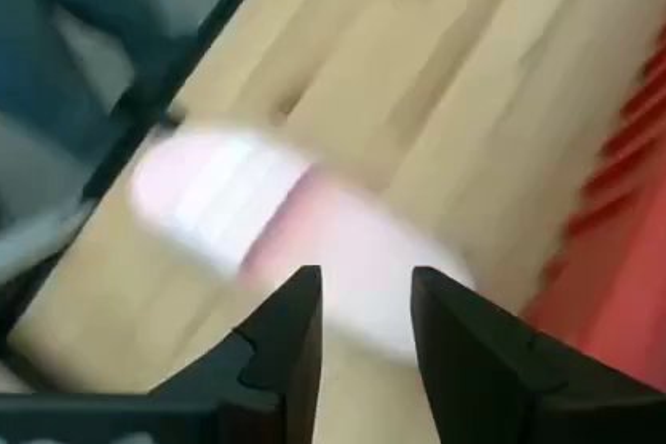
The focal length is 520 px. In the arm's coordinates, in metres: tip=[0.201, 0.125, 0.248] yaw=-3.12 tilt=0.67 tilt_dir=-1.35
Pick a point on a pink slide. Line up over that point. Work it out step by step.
Pink slide: pixel (265, 227)
Where the gripper would land: (389, 331)
Gap right in the picture ~ -0.073 m
Gap up in the picture ~ 0.062 m
Picture right, in the arm's axes = (cos(yaw), sin(yaw)) = (cos(-3.12), sin(-3.12)) = (-1.000, -0.022)
Picture up, in the arm's axes = (-sin(yaw), cos(yaw)) = (0.022, -1.000)
Move = gap right * picture right + gap up * picture up = -0.073 * (-1.000, -0.022) + 0.062 * (0.022, -1.000) = (0.074, -0.060) m
Goal = tip + move = (0.201, 0.125) + (0.074, -0.060) = (0.275, 0.065) m
Length of the move = sqrt(0.074**2 + (-0.060)**2) = 0.095 m
Lined up already (within 0.02 m)? 0.095 >= 0.02, so no
